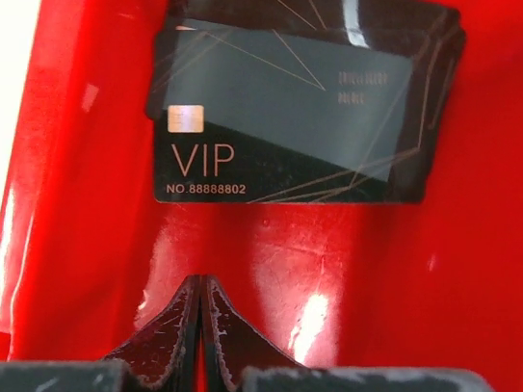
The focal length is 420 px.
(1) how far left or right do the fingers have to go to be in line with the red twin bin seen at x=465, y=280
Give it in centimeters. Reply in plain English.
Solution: For the red twin bin seen at x=465, y=280: 8.2 centimetres to the right.
